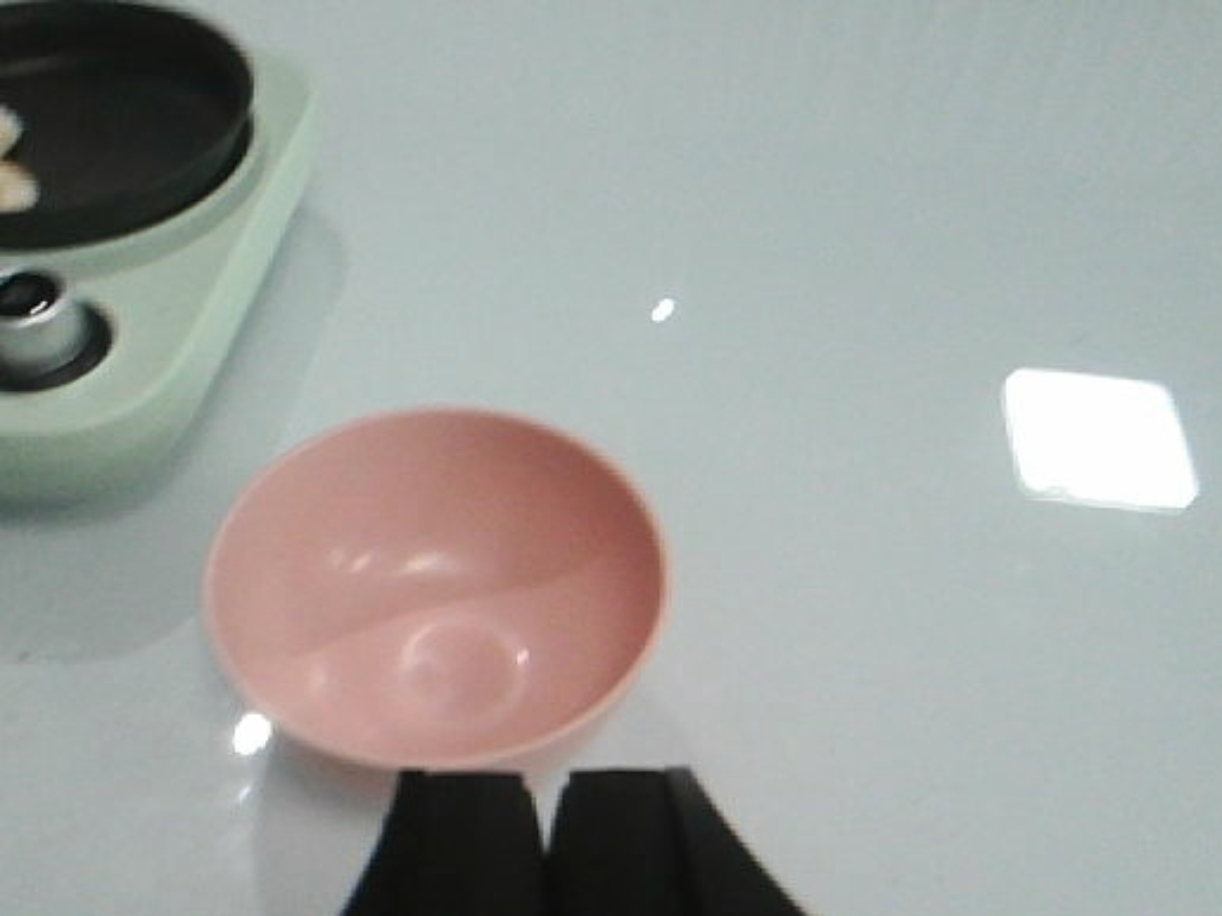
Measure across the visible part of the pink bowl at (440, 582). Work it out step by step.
Actual size: about 13.3 cm
Edges: (207, 588), (665, 588)
Apparent size = 665 - 207 = 458 px
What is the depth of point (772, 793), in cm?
36.1
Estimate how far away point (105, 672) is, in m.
0.38
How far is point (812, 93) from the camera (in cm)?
66.4
